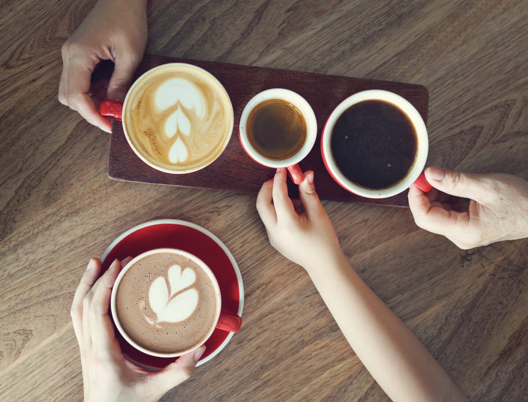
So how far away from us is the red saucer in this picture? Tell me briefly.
It's about 0.508m away.
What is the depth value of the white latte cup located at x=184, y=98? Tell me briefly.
Roughly 0.470m.
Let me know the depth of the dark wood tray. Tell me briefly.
The dark wood tray sits about 0.497m away.
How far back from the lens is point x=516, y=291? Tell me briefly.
Its depth is about 0.540m.
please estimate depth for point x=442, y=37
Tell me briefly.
Estimated at 0.534m.
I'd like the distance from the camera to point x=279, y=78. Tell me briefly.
Somewhere near 0.499m.
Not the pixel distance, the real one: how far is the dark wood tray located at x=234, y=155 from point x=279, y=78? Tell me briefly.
Straight line: 0.090m.
